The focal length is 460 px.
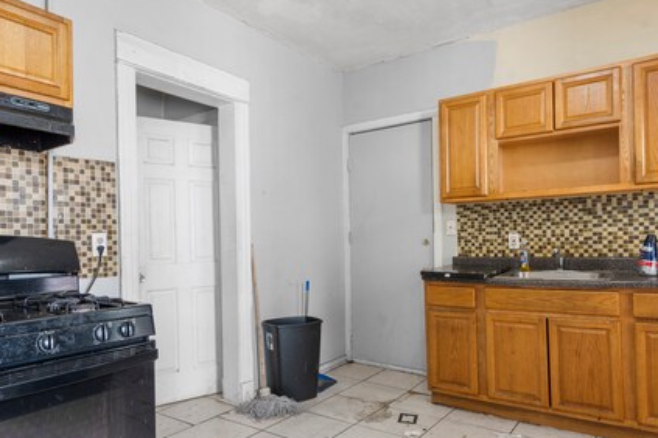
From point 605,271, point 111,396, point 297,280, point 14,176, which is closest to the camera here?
point 111,396

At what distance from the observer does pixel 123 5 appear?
258 cm

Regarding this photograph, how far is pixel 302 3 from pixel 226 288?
2.07 meters

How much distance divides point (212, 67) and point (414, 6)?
1.47m

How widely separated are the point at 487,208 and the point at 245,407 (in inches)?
92.9

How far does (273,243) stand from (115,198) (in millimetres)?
1374

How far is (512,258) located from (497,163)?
0.74 meters

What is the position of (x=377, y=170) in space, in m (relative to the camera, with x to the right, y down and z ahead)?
(0.43, -0.44, 4.25)

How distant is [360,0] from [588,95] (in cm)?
161

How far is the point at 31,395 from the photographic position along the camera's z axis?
4.32 ft

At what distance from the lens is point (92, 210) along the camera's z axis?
232 centimetres

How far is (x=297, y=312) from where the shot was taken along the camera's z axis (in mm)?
3763

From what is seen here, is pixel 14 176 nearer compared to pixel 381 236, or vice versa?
pixel 14 176

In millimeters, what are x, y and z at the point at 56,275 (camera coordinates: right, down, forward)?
(-1238, 260, 2003)

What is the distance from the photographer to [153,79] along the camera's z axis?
2809 mm

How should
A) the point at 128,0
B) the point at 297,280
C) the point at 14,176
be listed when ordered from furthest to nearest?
the point at 297,280, the point at 128,0, the point at 14,176

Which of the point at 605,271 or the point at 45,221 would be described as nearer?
the point at 45,221

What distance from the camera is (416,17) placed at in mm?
3468

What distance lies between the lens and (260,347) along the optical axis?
3351 mm

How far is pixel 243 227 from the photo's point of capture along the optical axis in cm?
330

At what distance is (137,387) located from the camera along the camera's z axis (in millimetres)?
1596

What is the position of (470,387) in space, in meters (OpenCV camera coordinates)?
(0.94, 1.13, 3.01)

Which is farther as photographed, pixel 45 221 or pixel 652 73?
pixel 652 73
